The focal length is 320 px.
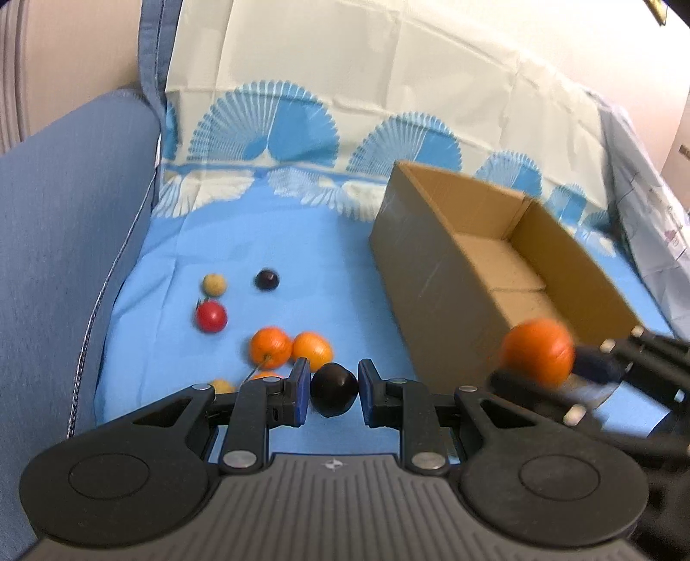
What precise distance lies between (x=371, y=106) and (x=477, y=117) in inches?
10.32

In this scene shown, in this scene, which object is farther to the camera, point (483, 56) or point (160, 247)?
point (483, 56)

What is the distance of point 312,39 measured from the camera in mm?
437

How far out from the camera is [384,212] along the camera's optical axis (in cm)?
43.7

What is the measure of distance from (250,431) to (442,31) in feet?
2.379

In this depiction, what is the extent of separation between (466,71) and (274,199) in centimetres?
49.7

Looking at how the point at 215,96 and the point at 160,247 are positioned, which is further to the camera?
the point at 215,96

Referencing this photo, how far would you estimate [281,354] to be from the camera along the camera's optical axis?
0.281 meters

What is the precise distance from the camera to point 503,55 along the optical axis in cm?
51.7

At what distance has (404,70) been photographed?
505 millimetres

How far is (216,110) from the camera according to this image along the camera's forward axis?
455mm

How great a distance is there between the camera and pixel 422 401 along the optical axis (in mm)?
88

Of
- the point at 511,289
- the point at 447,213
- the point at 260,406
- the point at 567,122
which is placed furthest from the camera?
the point at 567,122

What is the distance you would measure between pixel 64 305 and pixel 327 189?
0.476m

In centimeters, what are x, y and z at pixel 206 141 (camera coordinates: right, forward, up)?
(-22.4, 48.4, 25.6)

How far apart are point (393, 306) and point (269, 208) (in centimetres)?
24.4

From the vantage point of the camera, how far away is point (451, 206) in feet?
1.544

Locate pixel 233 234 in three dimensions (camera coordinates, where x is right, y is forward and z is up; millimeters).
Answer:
(-139, 420, 75)

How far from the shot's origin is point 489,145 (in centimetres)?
63.9

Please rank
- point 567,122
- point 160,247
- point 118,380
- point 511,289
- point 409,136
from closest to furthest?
point 118,380 → point 160,247 → point 511,289 → point 409,136 → point 567,122

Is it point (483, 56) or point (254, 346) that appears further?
point (483, 56)

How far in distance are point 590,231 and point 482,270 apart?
2.648 ft

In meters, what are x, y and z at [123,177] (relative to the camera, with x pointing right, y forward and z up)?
(-0.250, 0.301, 0.131)
